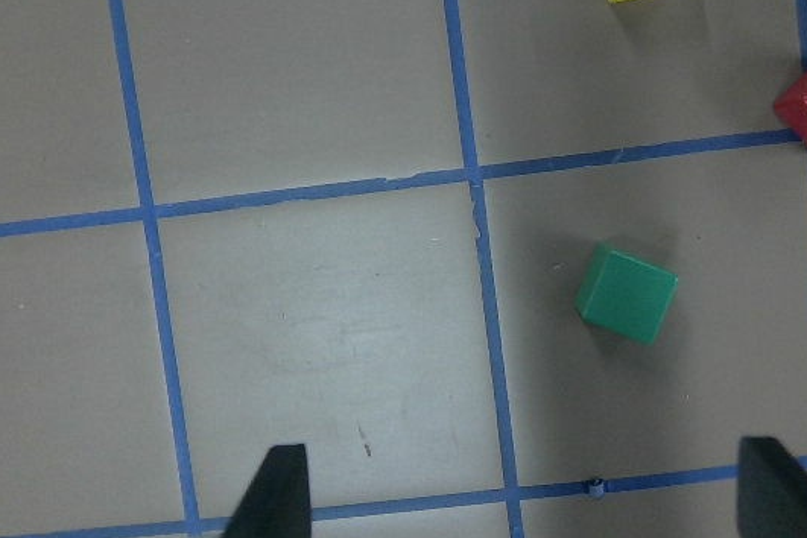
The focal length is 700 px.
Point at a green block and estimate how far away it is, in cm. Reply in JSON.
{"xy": [626, 295], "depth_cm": 45.5}
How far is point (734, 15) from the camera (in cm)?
49.3
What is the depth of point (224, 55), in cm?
50.5
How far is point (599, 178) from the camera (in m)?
0.502
